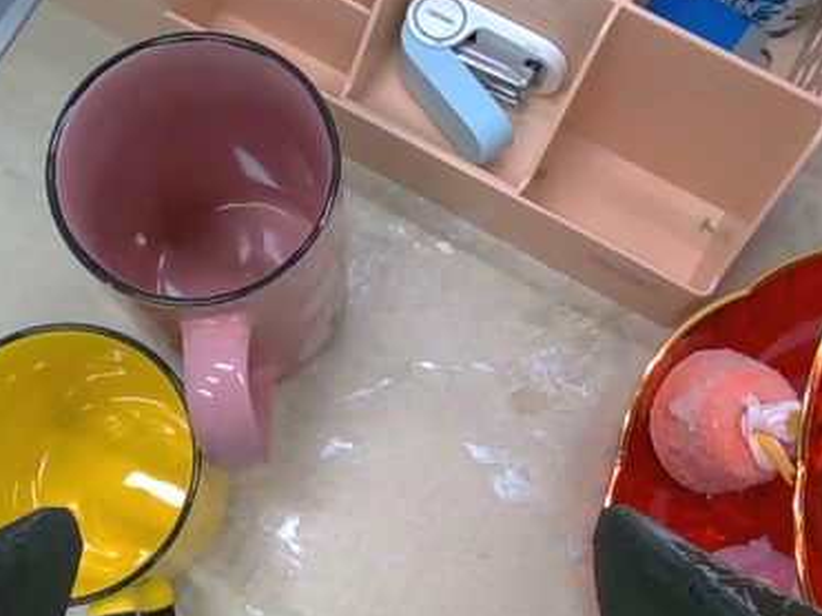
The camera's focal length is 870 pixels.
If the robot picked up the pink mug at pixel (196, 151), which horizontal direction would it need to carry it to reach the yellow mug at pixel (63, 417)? left
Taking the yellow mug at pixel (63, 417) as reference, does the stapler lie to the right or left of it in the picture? right
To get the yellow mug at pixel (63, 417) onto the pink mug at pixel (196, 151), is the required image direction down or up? up
